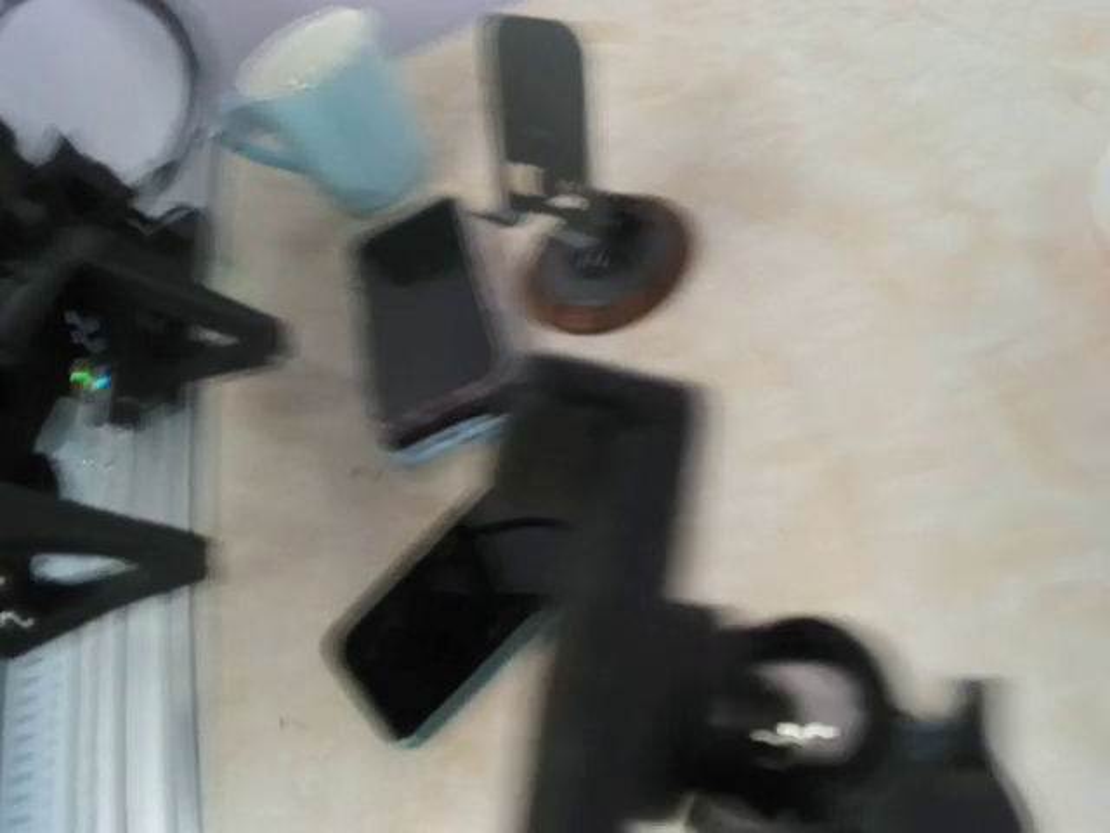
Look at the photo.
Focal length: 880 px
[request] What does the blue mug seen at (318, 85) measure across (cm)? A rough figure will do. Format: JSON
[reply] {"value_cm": 12}
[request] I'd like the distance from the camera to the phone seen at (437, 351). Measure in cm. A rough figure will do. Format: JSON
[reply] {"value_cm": 43}
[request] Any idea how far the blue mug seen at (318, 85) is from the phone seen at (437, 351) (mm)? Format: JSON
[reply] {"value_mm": 168}
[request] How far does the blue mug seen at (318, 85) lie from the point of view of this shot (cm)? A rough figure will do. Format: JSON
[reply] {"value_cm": 46}
